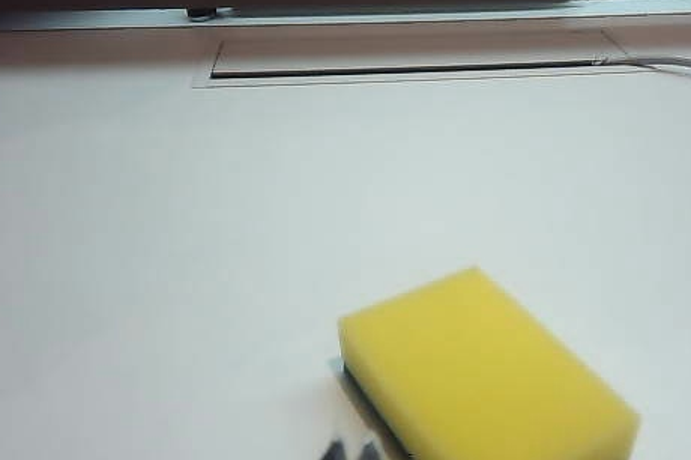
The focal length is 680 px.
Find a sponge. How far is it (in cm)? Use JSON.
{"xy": [503, 418], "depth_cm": 24.2}
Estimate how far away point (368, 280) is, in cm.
35.6
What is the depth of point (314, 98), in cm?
55.0
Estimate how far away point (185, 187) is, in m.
0.432
